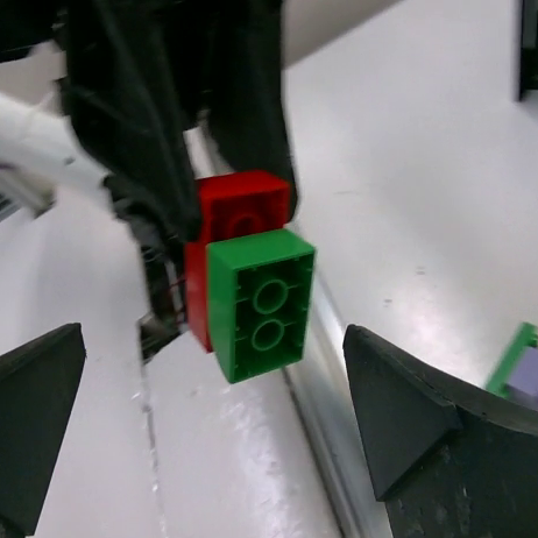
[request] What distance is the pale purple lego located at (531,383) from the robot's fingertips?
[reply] 263 mm.
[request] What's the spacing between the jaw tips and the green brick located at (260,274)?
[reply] 26 mm.
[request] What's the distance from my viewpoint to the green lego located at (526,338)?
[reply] 317 mm.
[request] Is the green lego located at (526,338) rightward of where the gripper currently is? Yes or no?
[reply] Yes.
